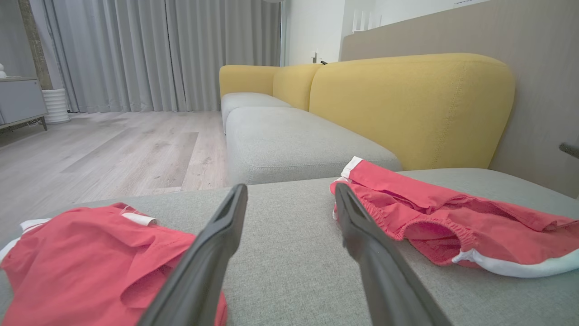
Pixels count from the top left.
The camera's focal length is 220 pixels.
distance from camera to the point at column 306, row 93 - 1.67m
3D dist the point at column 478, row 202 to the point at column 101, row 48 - 3.90m
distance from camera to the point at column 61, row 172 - 1.24m
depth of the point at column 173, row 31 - 2.87m
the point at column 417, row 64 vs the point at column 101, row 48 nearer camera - The point at column 417, row 64
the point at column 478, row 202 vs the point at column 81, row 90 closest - The point at column 478, row 202
